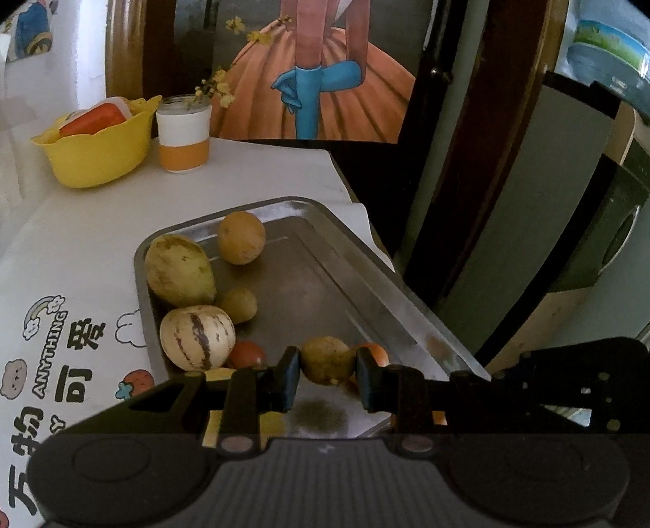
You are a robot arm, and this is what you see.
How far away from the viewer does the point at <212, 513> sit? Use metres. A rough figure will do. I'd estimate 0.03 metres.
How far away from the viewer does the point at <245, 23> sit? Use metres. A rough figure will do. I'd estimate 0.56 metres.
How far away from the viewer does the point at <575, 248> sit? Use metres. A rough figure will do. I'd estimate 0.48 metres.
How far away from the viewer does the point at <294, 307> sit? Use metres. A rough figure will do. I'd estimate 0.25 metres.
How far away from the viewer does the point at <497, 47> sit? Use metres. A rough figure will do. I'd estimate 0.60 metres.
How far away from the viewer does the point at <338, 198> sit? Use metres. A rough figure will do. I'd estimate 0.41 metres.
